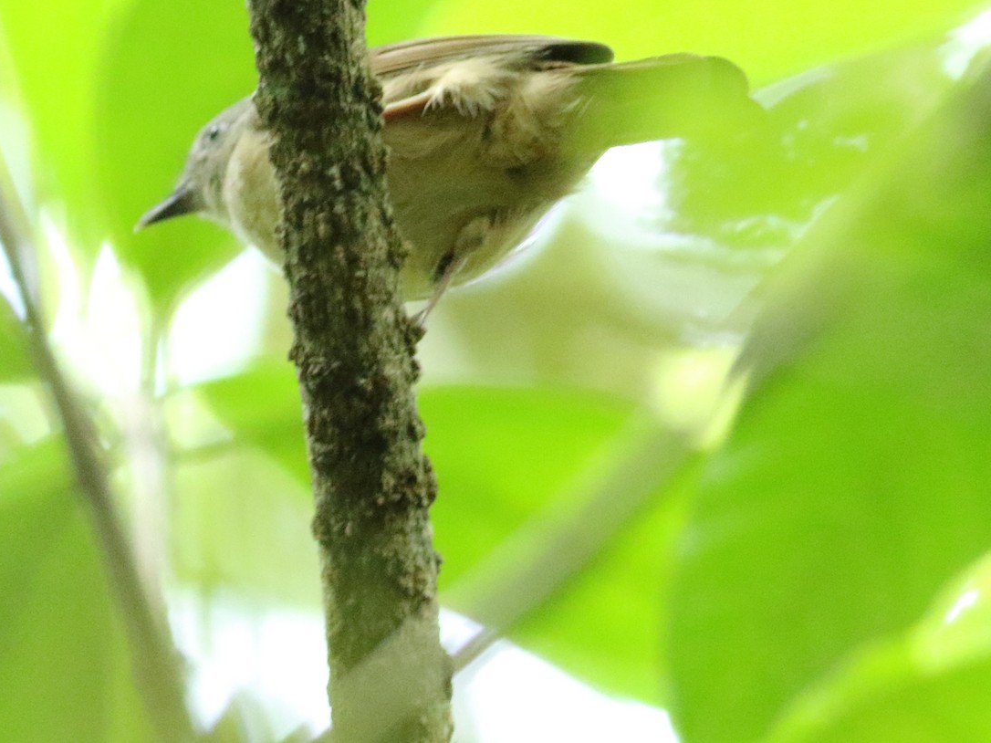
Question: Range to pixel (345, 287)? Measure in cm. Roughly is fine. Format: JSON
Answer: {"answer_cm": 38}

Question: Could you figure out which of pixel (313, 391) and pixel (247, 509) is farther away? Format: JSON
Answer: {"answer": "pixel (247, 509)"}

Question: How far from the green leaf seen at (510, 504) is pixel (345, 287)? Measure in cm. Roughly is fine. Format: JSON
Answer: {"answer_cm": 9}

Question: Is pixel (131, 605) or the green leaf seen at (510, 504) the nearer one? Format: JSON
Answer: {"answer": "pixel (131, 605)"}

Question: Between pixel (313, 391) and pixel (131, 605), what's the distance? Measure in cm. Roughly is fine. Format: JSON
Answer: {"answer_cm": 6}

